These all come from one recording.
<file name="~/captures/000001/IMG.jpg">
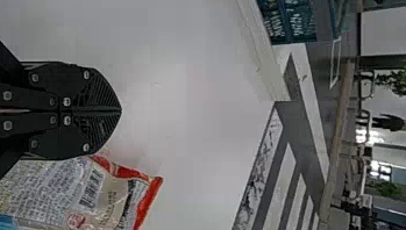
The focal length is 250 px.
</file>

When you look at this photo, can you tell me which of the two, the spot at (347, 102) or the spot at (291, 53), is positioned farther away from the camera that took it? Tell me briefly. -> The spot at (347, 102), I'd say.
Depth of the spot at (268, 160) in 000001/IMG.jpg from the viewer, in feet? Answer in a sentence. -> Its depth is about 9.2 feet.
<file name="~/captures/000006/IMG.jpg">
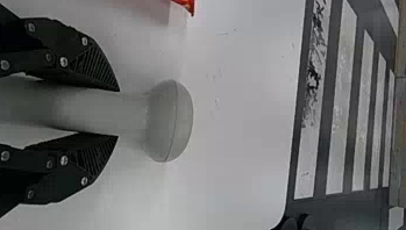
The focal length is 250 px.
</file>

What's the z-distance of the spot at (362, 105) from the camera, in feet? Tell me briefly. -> Maybe 11.7 feet.
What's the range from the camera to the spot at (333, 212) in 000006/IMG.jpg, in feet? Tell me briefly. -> Looks like 9.4 feet.
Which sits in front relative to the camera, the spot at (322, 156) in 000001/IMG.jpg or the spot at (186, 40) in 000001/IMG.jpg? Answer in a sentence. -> That's the spot at (186, 40) in 000001/IMG.jpg.
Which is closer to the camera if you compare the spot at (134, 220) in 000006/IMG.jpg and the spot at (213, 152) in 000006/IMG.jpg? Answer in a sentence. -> The spot at (134, 220) in 000006/IMG.jpg is the nearer one.
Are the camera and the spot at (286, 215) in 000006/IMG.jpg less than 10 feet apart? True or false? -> true
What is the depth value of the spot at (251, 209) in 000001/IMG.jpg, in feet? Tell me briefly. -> Depth: 8.4 feet.
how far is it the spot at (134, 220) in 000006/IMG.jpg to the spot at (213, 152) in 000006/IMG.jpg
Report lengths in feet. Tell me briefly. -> Roughly 0.4 feet in a straight line.
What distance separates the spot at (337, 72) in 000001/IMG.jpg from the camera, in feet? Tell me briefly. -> Somewhere near 20.5 feet.
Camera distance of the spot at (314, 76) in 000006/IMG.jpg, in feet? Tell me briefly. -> Estimated at 7.8 feet.
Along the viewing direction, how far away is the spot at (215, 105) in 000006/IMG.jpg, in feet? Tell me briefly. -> Roughly 1.0 feet from the viewpoint.
